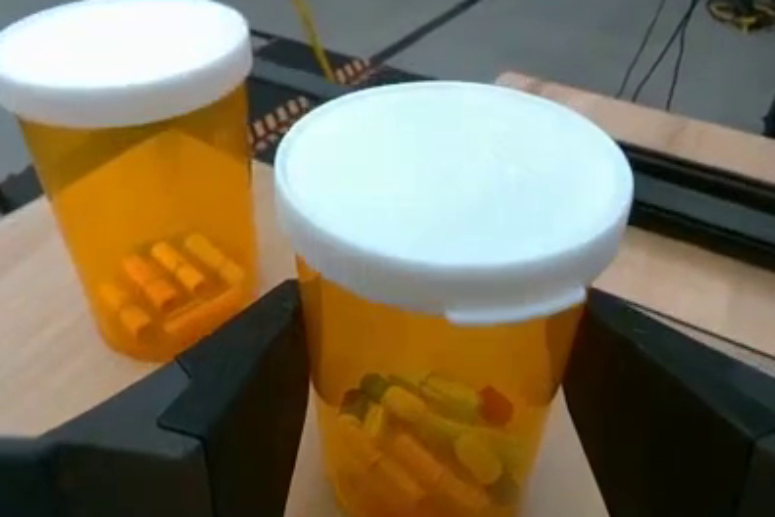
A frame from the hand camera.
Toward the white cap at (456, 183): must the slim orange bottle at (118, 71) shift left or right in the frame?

right

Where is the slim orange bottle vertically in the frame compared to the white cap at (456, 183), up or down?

up

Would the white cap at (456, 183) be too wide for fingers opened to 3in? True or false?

false

